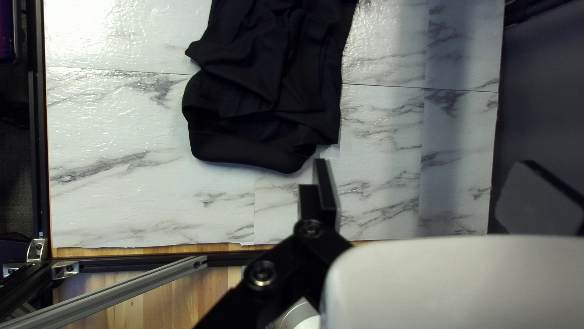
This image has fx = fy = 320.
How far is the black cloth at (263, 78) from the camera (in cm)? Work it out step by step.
Physical span ≈ 22.8 cm
Opposite edges: (200, 70), (340, 89)
Span in pixels = √((340 − 200)² + (89 − 70)²) = 141 px
Depth = focal length × physical span / span in pixels = 320 × 22.8 / 141 = 51.7 cm
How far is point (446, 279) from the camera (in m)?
0.07
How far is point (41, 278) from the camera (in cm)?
44.2
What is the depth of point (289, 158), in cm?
52.0
